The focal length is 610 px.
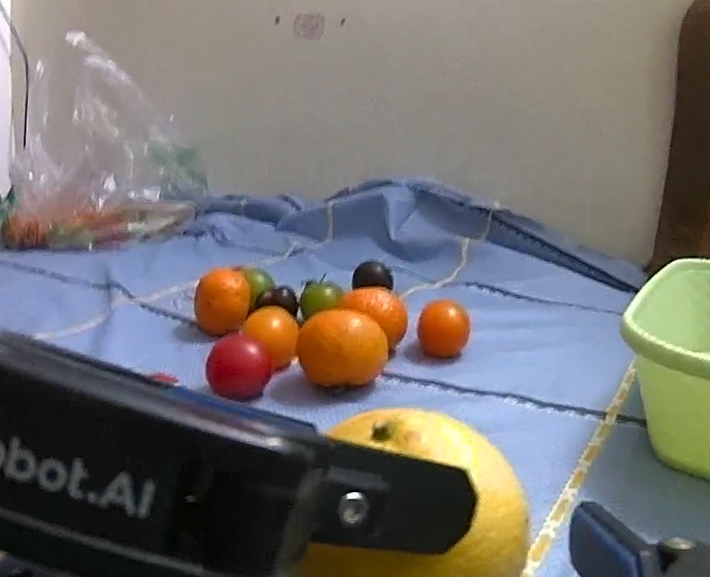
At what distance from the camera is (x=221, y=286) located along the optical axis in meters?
0.345

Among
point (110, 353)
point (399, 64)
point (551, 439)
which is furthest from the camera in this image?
point (399, 64)

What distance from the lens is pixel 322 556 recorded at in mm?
126

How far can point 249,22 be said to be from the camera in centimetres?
61.7

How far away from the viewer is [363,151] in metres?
0.598

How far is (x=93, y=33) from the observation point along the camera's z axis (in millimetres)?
731

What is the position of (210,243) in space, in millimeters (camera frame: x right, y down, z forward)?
(-140, -46, 579)

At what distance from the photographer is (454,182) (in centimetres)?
56.1

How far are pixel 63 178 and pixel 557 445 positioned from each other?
56.0 centimetres

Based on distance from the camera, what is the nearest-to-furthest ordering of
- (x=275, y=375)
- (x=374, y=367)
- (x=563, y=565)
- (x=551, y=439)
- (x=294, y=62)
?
(x=563, y=565) → (x=551, y=439) → (x=374, y=367) → (x=275, y=375) → (x=294, y=62)

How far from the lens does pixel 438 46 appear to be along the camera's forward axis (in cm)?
52.9

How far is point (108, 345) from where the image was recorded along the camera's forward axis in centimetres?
34.0

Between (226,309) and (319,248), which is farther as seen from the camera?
(319,248)

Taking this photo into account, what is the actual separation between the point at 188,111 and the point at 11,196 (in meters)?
0.232

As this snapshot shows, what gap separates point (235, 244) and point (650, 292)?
41.6 centimetres

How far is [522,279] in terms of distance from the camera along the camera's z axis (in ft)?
1.454

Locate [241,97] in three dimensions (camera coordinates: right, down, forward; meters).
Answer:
(-0.128, -0.214, 0.648)

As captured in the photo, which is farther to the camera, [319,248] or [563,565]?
[319,248]

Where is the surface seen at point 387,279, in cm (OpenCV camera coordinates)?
(2.1, -0.6, 40.4)

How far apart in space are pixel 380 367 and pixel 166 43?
0.576 meters

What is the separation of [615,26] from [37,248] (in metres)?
0.610

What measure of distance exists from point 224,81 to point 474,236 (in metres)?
0.336

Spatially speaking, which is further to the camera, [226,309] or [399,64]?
[399,64]
